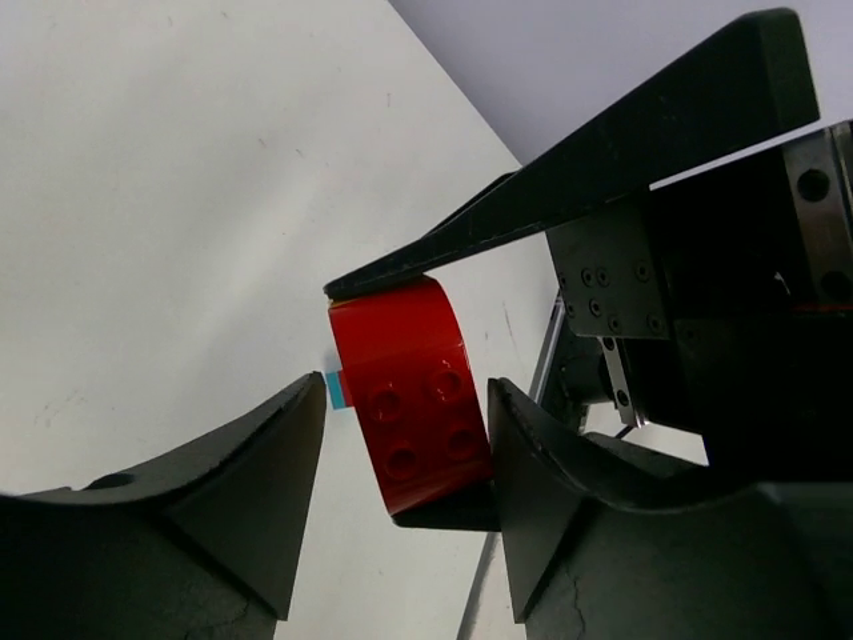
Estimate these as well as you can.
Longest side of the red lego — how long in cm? 5.8 centimetres
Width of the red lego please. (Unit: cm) 3.0 centimetres
